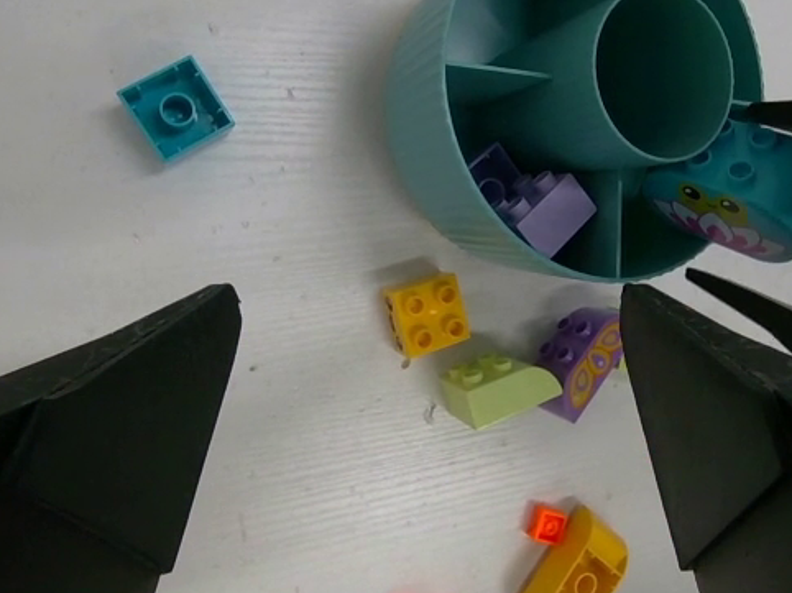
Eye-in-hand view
Prompt: Were this image turned on its side clockwise, would the purple brick seen at (582, 352) be shown above or below the yellow square brick seen at (424, 309)?
Options: above | below
Response: below

Prompt: If the purple brick seen at (582, 352) were removed, would the number of items to the right of the gripper, from the camera's view, go down?
Options: no | yes
Response: yes

Prompt: If you're looking at the purple four-stud lego seen at (546, 207) in the image and want to look at the yellow square brick seen at (424, 309) next, which way do you shift your gaze, right or left?
Options: left | right
Response: left

Prompt: A scanner reads this picture one horizontal line at a time, beginning with the top line. Which of the purple brick seen at (582, 352) or the purple four-stud lego seen at (546, 207) does it reach first?
Options: the purple brick | the purple four-stud lego
Response: the purple four-stud lego

